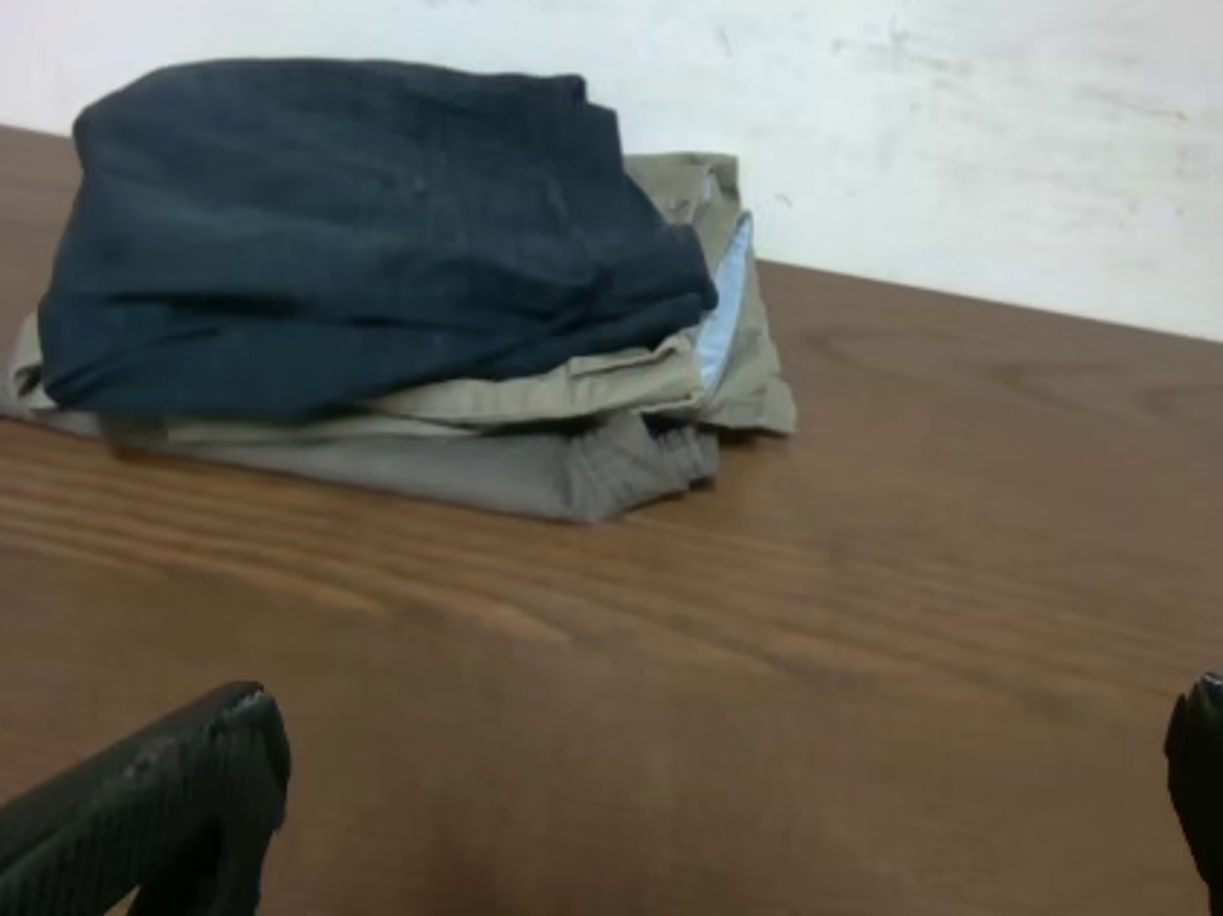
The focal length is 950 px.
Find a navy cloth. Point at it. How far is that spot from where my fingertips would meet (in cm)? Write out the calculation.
Where the fingertips would meet: pixel (722, 729), depth: about 9.5 cm
Navy cloth: pixel (366, 230), depth: about 38.1 cm
Forward = object depth - fingertip depth = 38.1 - 9.5 = 28.6 cm
Right of the fingertips: about -14.7 cm
Down from the fingertips: about -10.1 cm
Distance = sqrt(forward^2 + right^2 + down^2) = sqrt(28.6^2 + (-14.7)^2 + (-10.1)^2) = 33.7 cm
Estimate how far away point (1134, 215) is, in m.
0.591
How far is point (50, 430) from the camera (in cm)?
36.0
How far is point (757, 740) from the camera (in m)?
0.297
